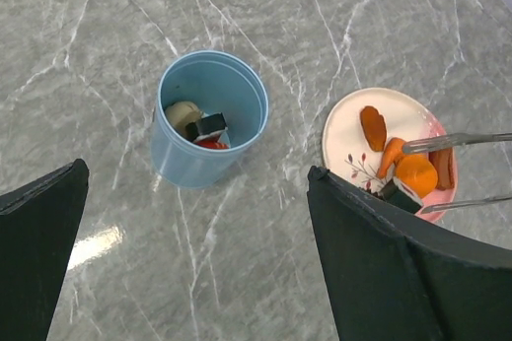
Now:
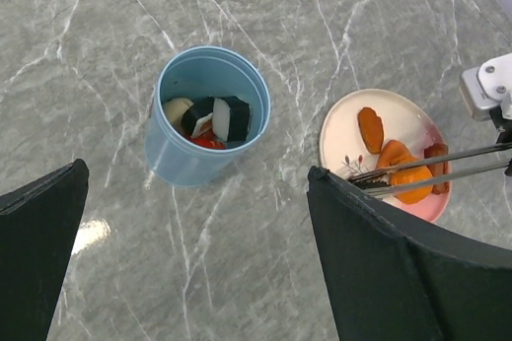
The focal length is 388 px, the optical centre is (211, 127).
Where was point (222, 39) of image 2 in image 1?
[224, 44]
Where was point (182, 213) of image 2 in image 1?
[187, 213]
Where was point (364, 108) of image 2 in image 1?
[366, 107]
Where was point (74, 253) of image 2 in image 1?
[84, 254]
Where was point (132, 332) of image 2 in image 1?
[141, 330]
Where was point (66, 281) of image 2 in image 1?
[77, 280]
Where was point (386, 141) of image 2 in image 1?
[389, 139]
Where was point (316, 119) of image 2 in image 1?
[318, 119]
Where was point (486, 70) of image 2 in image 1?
moved
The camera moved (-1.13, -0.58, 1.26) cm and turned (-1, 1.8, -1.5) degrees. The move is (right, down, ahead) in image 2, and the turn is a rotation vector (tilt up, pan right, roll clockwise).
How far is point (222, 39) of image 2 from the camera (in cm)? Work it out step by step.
In image 1: (224, 44)
Lens distortion: small
Without the rotation = (224, 44) rotated by (1, -1.8, 1.5) degrees = (214, 37)
Shift in x = 214 - 222 = -8 px, too small to triangulate
Depth ~ 55.5 cm
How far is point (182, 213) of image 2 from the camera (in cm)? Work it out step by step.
In image 1: (187, 213)
Lens distortion: small
Without the rotation = (187, 213) rotated by (1, -1.8, 1.5) degrees = (173, 205)
Shift in x = 173 - 182 = -9 px, too small to triangulate
Depth ~ 46.1 cm
